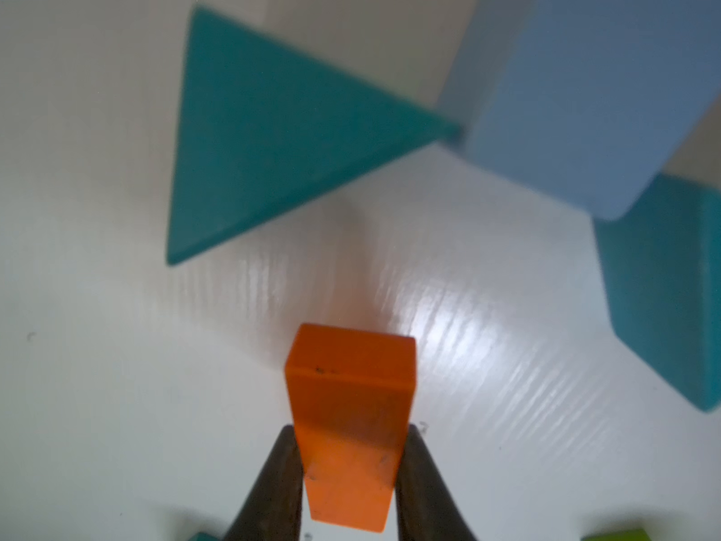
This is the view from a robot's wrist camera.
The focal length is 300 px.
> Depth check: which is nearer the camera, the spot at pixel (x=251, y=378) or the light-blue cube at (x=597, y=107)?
The light-blue cube at (x=597, y=107) is in front.
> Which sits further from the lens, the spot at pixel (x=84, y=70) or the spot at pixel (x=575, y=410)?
The spot at pixel (x=575, y=410) is more distant.
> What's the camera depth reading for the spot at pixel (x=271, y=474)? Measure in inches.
Approximately 2.8 inches.
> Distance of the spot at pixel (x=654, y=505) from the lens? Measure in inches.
Maybe 5.7 inches.
